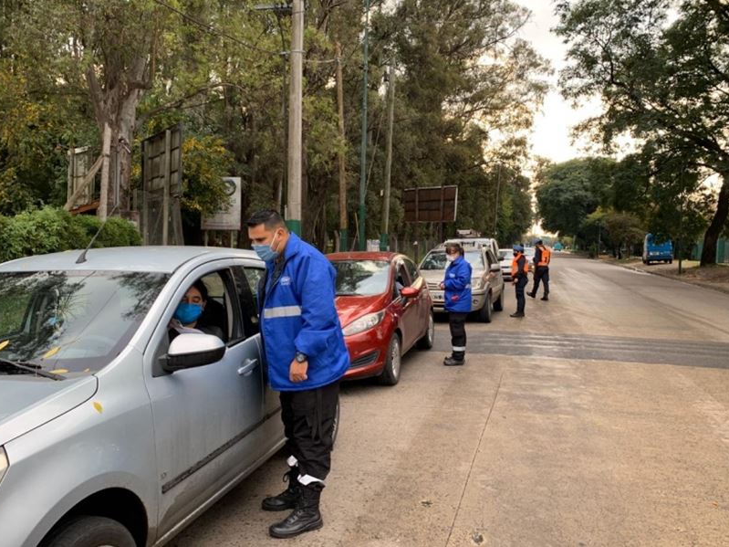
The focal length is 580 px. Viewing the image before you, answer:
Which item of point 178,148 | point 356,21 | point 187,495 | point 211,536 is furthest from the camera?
point 356,21

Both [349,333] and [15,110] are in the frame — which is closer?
[349,333]

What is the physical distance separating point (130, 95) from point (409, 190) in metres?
16.7

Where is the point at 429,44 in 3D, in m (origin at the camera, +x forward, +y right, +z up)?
(30.23, 3.37, 11.92)

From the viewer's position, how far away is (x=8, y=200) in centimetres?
1847

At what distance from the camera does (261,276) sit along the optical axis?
4.14 metres

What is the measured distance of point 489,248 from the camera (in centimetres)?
1517

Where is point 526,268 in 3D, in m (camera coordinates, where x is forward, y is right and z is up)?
(13.25, 3.69, 0.12)

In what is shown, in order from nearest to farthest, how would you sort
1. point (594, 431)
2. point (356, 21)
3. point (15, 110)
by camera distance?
point (594, 431) < point (15, 110) < point (356, 21)

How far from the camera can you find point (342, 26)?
23.4 metres

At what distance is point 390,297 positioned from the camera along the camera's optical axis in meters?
7.22

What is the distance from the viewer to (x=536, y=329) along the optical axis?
11566 mm

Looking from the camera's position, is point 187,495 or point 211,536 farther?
point 211,536

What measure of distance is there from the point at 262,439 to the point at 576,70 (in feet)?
96.1

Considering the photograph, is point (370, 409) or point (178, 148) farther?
point (178, 148)

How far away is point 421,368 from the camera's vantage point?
316 inches

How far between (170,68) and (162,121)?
14.1ft

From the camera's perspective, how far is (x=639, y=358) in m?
8.68

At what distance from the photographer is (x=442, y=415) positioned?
5.82m

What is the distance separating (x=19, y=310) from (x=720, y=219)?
37.2 m

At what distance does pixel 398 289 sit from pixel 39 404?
5614 mm

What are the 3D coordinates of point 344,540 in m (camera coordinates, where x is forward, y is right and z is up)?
(3.37, -0.12, -1.55)

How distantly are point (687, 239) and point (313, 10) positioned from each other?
1223 inches
